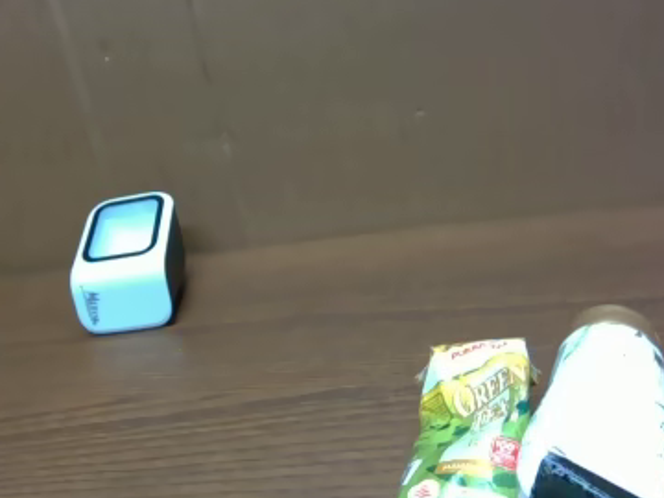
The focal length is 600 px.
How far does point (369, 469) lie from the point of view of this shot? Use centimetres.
~34.0 cm.

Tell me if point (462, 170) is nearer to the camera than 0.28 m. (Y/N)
N.

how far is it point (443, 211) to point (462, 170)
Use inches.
~1.8 in.

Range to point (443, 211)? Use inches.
~25.0 in.

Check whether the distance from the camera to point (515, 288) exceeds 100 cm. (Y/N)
N.

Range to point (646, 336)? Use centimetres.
~33.8 cm.

